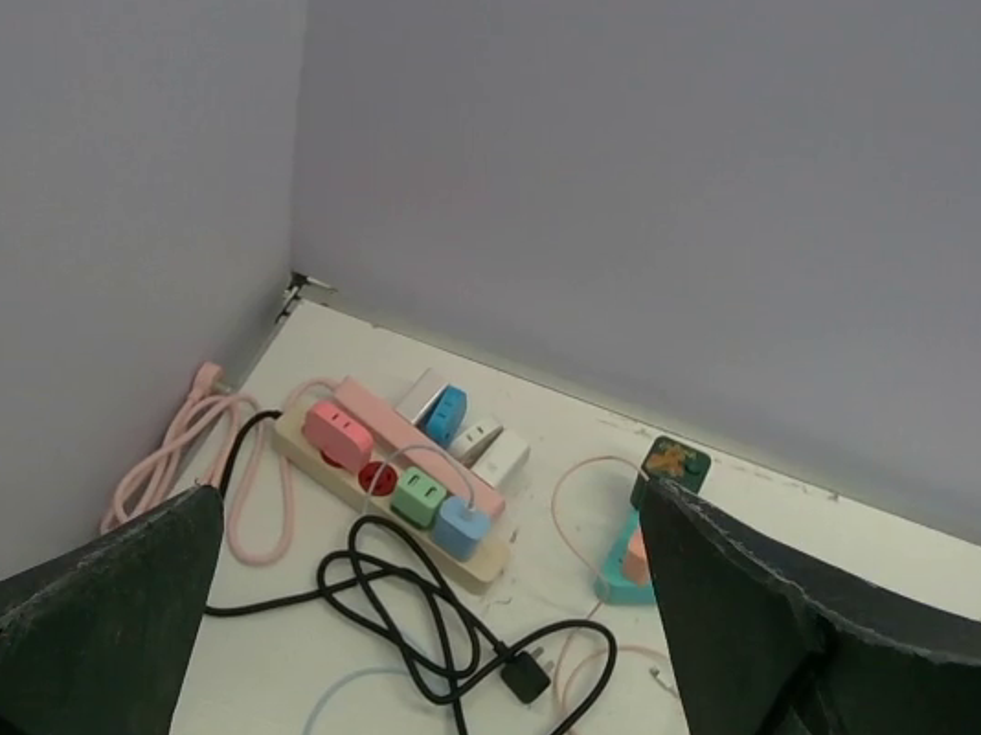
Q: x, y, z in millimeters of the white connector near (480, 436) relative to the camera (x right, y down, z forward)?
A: 7, 59, 670
